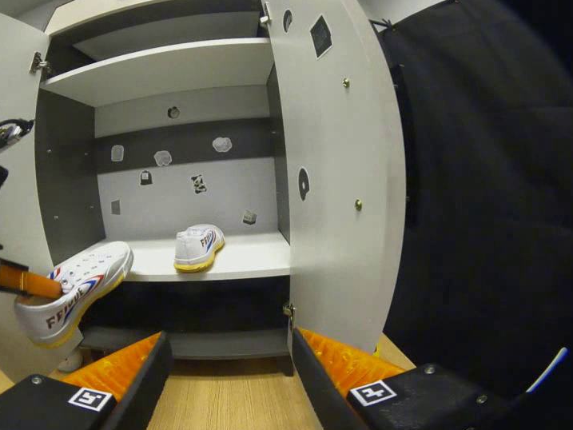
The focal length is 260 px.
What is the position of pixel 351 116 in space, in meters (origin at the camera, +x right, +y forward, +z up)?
(0.053, 0.179, 0.084)

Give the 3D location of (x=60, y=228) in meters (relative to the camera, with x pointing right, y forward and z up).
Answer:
(-0.493, 0.399, -0.037)

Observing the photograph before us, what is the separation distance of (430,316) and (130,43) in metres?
1.53

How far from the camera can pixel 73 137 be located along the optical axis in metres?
0.45

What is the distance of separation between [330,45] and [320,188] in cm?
16.1

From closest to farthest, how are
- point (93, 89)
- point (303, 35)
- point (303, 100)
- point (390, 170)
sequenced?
1. point (390, 170)
2. point (303, 35)
3. point (303, 100)
4. point (93, 89)

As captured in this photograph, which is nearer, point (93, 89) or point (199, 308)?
point (93, 89)

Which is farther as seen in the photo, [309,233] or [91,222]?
[91,222]

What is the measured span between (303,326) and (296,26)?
1.511 feet

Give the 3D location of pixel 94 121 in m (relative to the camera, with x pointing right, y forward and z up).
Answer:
(-0.531, 0.532, 0.318)

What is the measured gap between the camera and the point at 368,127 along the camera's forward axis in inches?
6.27

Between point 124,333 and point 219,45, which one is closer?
point 219,45

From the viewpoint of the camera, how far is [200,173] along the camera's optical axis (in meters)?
0.64

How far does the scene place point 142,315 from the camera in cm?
54.8

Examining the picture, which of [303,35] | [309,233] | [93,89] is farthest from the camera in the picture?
[93,89]

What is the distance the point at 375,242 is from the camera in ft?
0.56

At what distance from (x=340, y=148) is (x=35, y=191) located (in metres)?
0.52

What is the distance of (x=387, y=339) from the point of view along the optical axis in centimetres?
62.9

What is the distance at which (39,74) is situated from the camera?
25.0 centimetres

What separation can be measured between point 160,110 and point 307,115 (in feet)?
1.68

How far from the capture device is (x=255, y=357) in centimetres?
45.5

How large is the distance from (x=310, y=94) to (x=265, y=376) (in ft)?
2.18

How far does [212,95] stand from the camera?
1.984 feet
